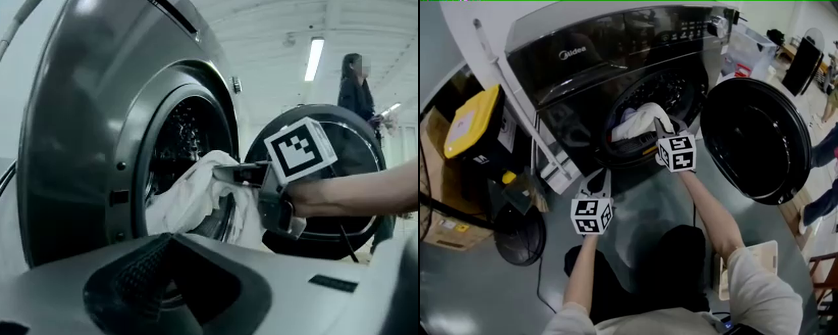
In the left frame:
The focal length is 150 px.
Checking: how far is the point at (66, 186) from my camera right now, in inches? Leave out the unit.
3.1
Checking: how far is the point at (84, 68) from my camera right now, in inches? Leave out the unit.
3.1
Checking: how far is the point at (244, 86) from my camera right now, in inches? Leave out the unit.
154.4
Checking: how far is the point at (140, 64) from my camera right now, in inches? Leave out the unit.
5.0
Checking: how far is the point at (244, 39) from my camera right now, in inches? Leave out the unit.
87.4
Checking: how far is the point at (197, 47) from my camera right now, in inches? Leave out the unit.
8.8
